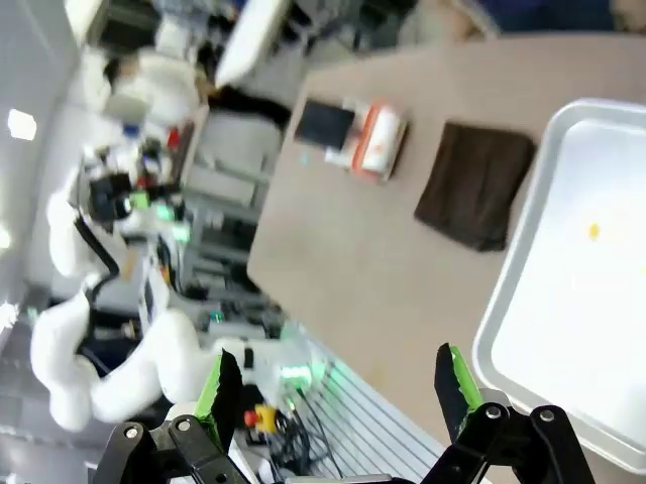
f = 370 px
proximity winner the spot at pixel (28, 126) vs the table at (373, 252) = the table at (373, 252)
lens-to-spot at pixel (214, 58) distance = 3.67 metres
real distance the table at (373, 252) to the spot at pixel (346, 313) = 0.12 metres
